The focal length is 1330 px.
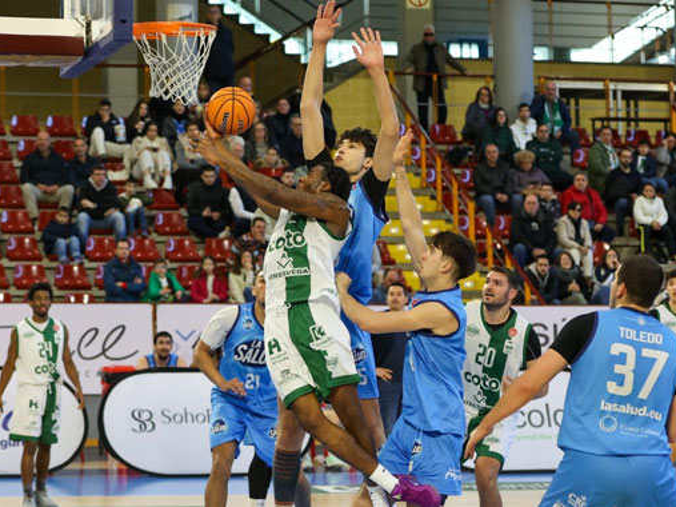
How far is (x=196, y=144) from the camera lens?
6.46 metres

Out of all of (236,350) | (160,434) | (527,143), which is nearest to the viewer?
(236,350)

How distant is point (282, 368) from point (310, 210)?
810mm

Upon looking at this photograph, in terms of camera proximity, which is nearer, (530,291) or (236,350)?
(236,350)

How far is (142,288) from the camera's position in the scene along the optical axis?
1735 cm

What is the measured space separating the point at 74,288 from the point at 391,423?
8386 millimetres

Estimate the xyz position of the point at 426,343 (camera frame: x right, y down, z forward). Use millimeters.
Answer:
(484, 495, 7319)

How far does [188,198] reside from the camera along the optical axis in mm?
19225

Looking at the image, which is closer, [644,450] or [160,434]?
[644,450]

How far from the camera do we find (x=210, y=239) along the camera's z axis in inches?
735

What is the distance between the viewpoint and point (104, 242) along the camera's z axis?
18.6m

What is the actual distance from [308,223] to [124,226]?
12294mm

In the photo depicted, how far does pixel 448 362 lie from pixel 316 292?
1.02 metres

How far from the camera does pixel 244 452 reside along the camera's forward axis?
13924mm

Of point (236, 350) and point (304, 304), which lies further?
point (236, 350)

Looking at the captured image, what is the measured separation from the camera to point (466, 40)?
2785 centimetres

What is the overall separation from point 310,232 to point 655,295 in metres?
1.88

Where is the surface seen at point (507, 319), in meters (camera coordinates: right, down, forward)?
(1.09, 0.43, 8.57)

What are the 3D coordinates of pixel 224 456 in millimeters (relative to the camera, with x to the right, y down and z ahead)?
(-745, 1337, 8802)

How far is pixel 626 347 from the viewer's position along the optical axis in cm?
561

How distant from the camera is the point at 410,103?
79.5 ft

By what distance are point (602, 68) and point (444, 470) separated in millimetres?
22975

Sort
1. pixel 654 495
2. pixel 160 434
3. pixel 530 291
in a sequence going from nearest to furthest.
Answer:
pixel 654 495 → pixel 160 434 → pixel 530 291
